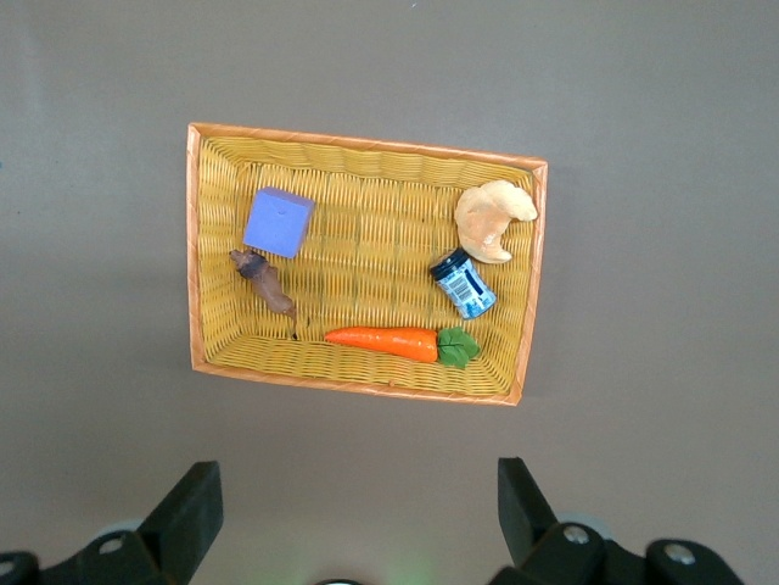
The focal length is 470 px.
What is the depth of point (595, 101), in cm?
54.0
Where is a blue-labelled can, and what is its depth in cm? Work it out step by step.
Location: (455, 274)
Edge pixels: (444, 257), (482, 312)
Span in the image = sqrt((482 - 444)^2 + (312 - 257)^2) = 67 px
Actual span: about 7.7 cm
Distance from the camera = focal length * actual span / span in the image = 470 * 7.7 / 67 = 54.0 cm
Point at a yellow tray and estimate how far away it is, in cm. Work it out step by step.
Location: (385, 195)
Edge pixels: (188, 248), (538, 283)
Span in the image = sqrt((538 - 188)^2 + (283 - 248)^2) = 352 px
Actual span: about 39.2 cm
Distance from the camera = focal length * actual span / span in the image = 470 * 39.2 / 352 = 52.3 cm
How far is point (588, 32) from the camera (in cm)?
52.8
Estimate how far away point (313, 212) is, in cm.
56.5
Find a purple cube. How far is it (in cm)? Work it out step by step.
Location: (280, 216)
Edge pixels: (269, 251), (287, 192)
Span in the image = sqrt((287 - 269)^2 + (251 - 192)^2) = 62 px
Actual span: about 6.8 cm
Distance from the camera = focal length * actual span / span in the image = 470 * 6.8 / 62 = 51.5 cm
